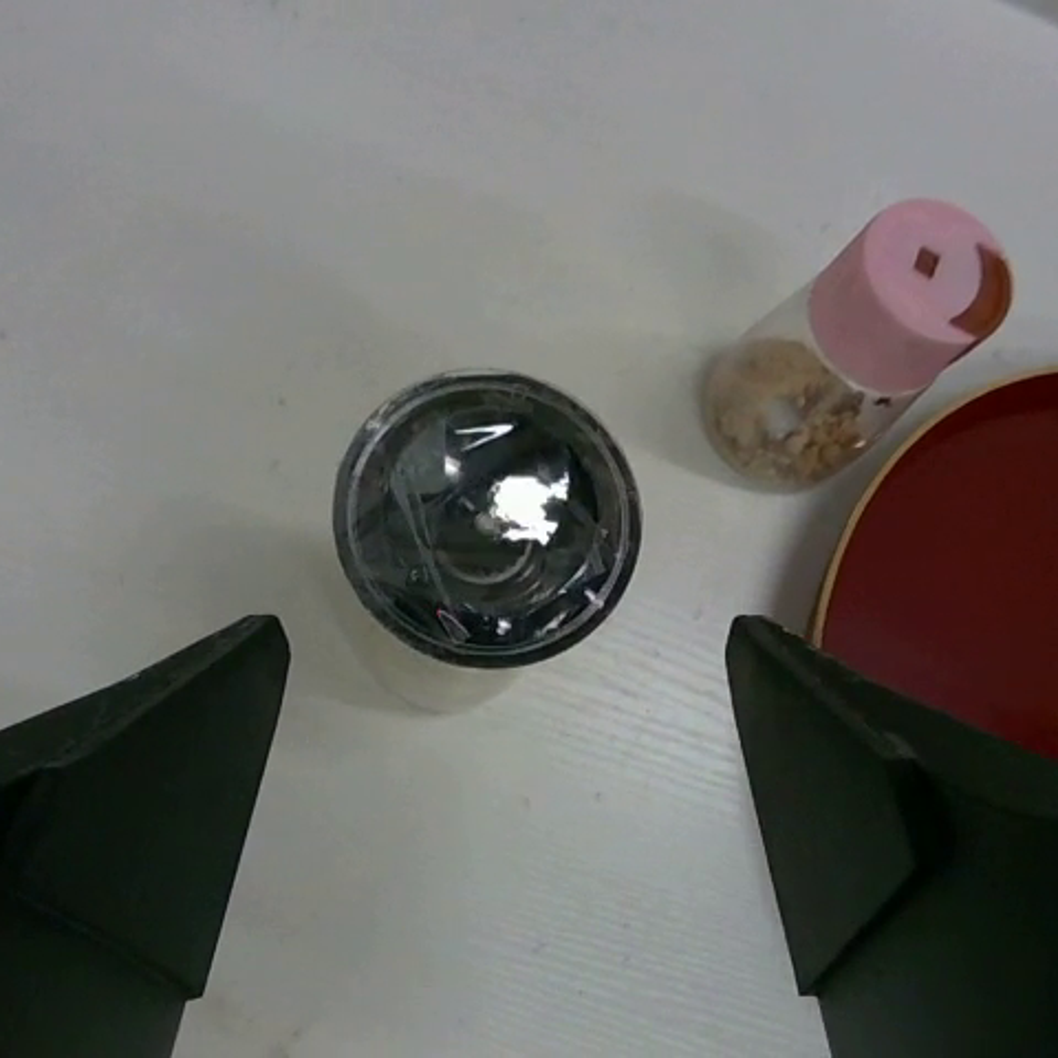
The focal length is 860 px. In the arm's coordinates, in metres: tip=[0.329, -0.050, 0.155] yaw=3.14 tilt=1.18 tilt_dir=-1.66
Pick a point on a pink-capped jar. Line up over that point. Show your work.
Pink-capped jar: pixel (834, 364)
Going straight down, the gripper lands at: (488, 653)
Gap right in the picture ≈ 0.113 m
Gap up in the picture ≈ 0.099 m
Picture right, in the arm's axes = (cos(yaw), sin(yaw)) = (cos(3.14), sin(3.14)) = (-1.000, 0.002)
Picture up, in the arm's axes = (-sin(yaw), cos(yaw)) = (-0.002, -1.000)
Move = gap right × picture right + gap up × picture up = 0.113 × (-1.000, 0.002) + 0.099 × (-0.002, -1.000) = (-0.113, -0.099) m
Goal = tip + move = (0.329, -0.050) + (-0.113, -0.099) = (0.216, -0.149) m
Length of the move = √((-0.113)² + (-0.099)²) = 0.150 m
Already lined up (within 0.02 m)? 0.150 ≥ 0.02, so no
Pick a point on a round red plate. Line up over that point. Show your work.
Round red plate: pixel (1039, 578)
Going straight down, the gripper lands at: (488, 653)
Gap right in the picture ≈ 0.239 m
Gap up in the picture ≈ 0.055 m
Picture right, in the arm's axes = (cos(yaw), sin(yaw)) = (cos(3.14), sin(3.14)) = (-1.000, 0.002)
Picture up, in the arm's axes = (-sin(yaw), cos(yaw)) = (-0.002, -1.000)
Move = gap right × picture right + gap up × picture up = 0.239 × (-1.000, 0.002) + 0.055 × (-0.002, -1.000) = (-0.239, -0.055) m
Goal = tip + move = (0.329, -0.050) + (-0.239, -0.055) = (0.090, -0.105) m
Length of the move = √((-0.239)² + (-0.055)²) = 0.245 m
Already lined up (within 0.02 m)? 0.245 ≥ 0.02, so no
